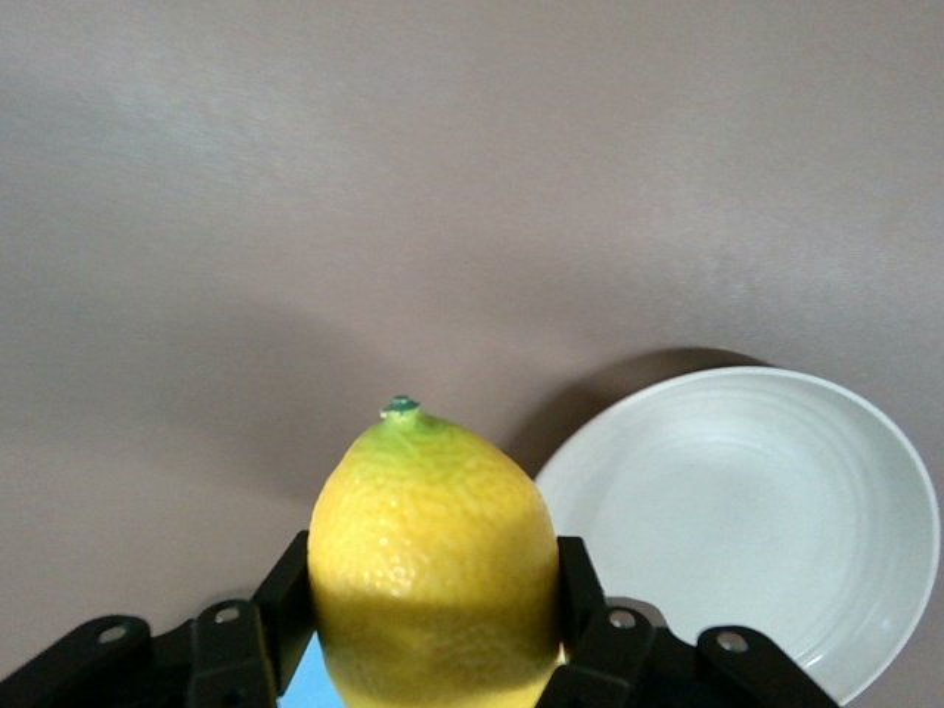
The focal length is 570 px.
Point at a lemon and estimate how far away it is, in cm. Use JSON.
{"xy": [428, 553], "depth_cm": 13.0}
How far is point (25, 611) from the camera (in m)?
0.276
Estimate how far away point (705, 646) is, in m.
0.106
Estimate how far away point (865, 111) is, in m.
0.234
